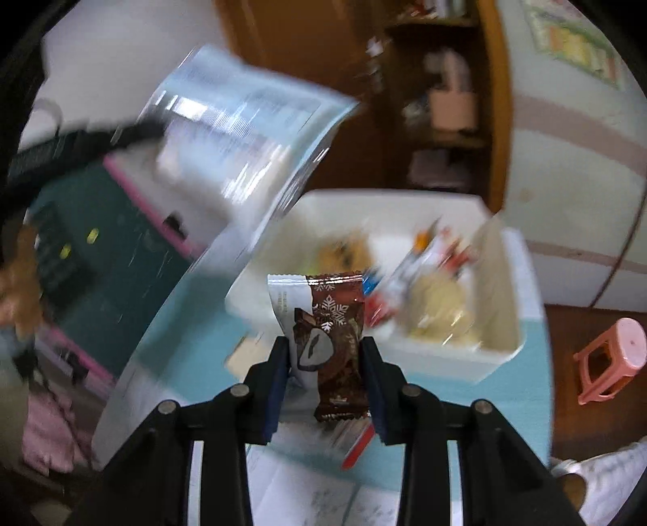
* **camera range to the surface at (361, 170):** 1432mm
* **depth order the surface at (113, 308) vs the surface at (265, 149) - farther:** The surface at (113, 308)
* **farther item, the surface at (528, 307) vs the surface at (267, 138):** The surface at (528, 307)
